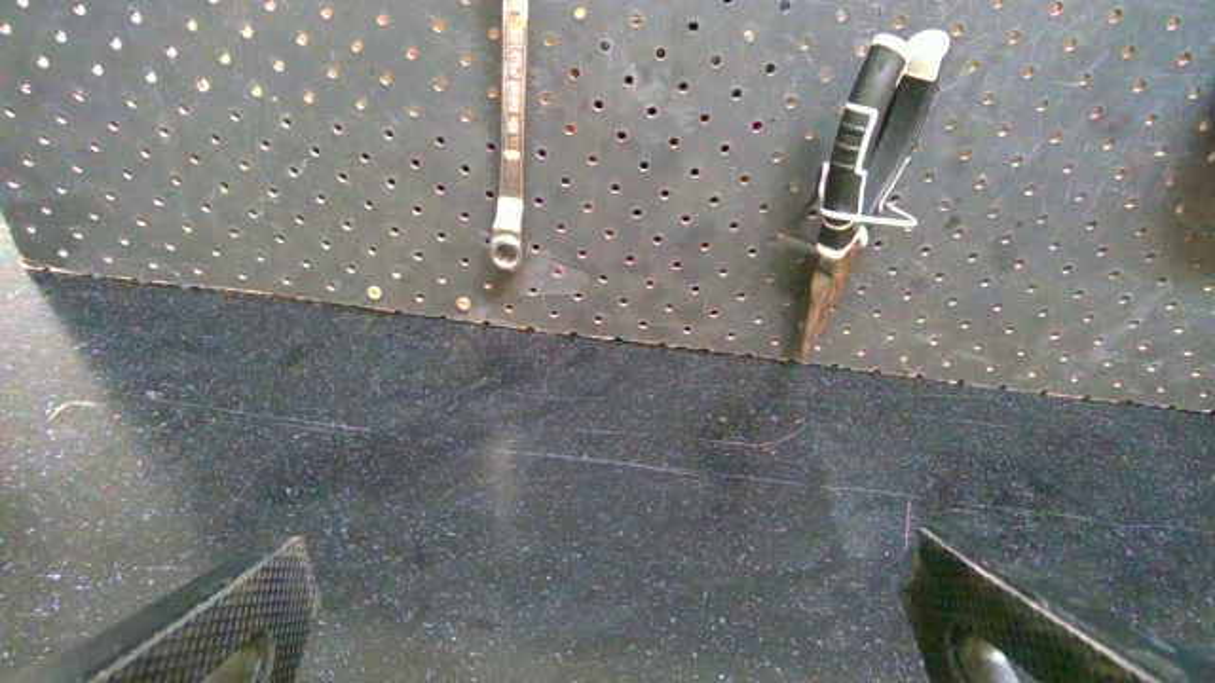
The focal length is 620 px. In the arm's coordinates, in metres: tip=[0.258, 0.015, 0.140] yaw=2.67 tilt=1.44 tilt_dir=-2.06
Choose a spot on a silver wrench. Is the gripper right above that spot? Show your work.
Silver wrench: at (507, 131)
Where the gripper would land: below the picture
Error right in the picture ≈ -0.057 m
Error up in the picture ≈ 0.237 m
Picture right, in the arm's axes = (cos(yaw), sin(yaw)) = (cos(2.67), sin(2.67)) = (-0.891, 0.454)
Picture up, in the arm's axes = (-sin(yaw), cos(yaw)) = (-0.454, -0.891)
Move = error right · picture right + error up · picture up = -0.057 · (-0.891, 0.454) + 0.237 · (-0.454, -0.891) = (-0.057, -0.237) m
New position = tip + move = (0.258, 0.015) + (-0.057, -0.237) = (0.201, -0.222) m
Length of the move = √((-0.057)² + (-0.237)²) = 0.244 m
Lined up (within 0.02 m)? 0.244 ≥ 0.02, so no
